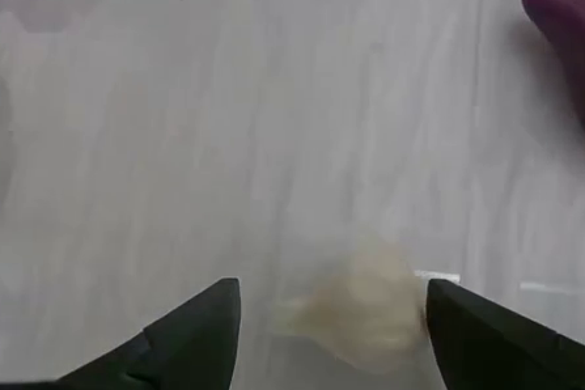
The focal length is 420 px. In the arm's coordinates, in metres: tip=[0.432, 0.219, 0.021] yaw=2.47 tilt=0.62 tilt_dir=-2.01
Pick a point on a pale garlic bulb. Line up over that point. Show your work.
Pale garlic bulb: pixel (357, 317)
Where the gripper would land: (337, 293)
Error right in the image: about 0.005 m
Error up in the image: about -0.006 m
Image right, in the arm's axes = (cos(yaw), sin(yaw)) = (cos(2.47), sin(2.47)) = (-0.783, 0.622)
Image up, in the arm's axes = (-sin(yaw), cos(yaw)) = (-0.622, -0.783)
Move = error right * image right + error up * image up = 0.005 * (-0.783, 0.622) + (-0.006) * (-0.622, -0.783) = (0.000, 0.008) m
New position = tip + move = (0.432, 0.219) + (0.000, 0.008) = (0.432, 0.227) m
Length of the move = sqrt(0.000^2 + 0.008^2) = 0.008 m
Lined up before the move (within 0.02 m)? 0.008 < 0.02, so yes
